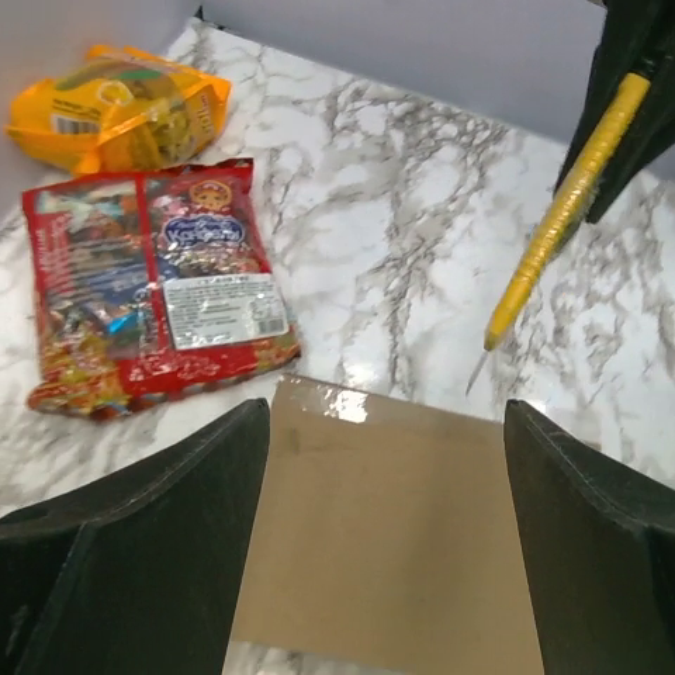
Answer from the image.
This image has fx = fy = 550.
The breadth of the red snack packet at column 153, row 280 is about 19.8 centimeters.
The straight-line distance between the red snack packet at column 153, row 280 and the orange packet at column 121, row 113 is 17.0 centimeters.
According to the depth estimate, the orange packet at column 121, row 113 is 50.1 centimeters from the camera.
